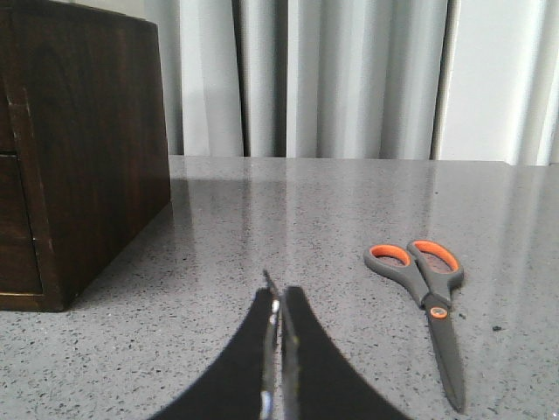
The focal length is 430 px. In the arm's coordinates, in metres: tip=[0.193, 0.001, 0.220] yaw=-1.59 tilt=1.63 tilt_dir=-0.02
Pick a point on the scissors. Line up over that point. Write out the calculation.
Scissors: pixel (424, 302)
Spot straight below the gripper: below the picture
Error right in the picture ≈ 0.096 m
Error up in the picture ≈ 0.170 m
Picture right, in the arm's axes = (cos(yaw), sin(yaw)) = (cos(-1.59), sin(-1.59)) = (-0.019, -1.000)
Picture up, in the arm's axes = (-sin(yaw), cos(yaw)) = (1.000, -0.019)
Move = error right × picture right + error up × picture up = 0.096 × (-0.019, -1.000) + 0.170 × (1.000, -0.019) = (0.168, -0.099) m
Target = tip + move = (0.193, 0.001) + (0.168, -0.099) = (0.361, -0.098) m
Distance to move = √(0.168² + (-0.099)²) = 0.195 m
Lined up to begin with (within 0.02 m)? 0.195 ≥ 0.02, so no
